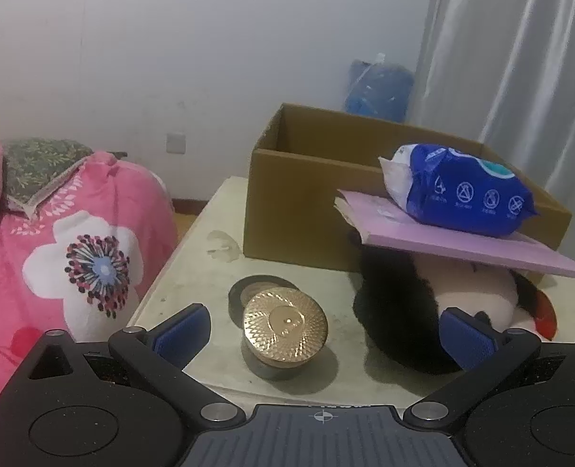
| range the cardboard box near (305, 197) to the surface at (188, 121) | 115.0 cm |
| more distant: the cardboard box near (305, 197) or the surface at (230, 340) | the cardboard box near (305, 197) |
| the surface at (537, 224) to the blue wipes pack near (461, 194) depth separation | 5.5 cm |
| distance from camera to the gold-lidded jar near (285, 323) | 21.0 cm |
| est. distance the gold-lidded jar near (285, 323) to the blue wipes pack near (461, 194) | 14.5 cm |
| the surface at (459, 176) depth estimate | 22.1 cm |
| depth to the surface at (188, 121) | 128.9 cm |
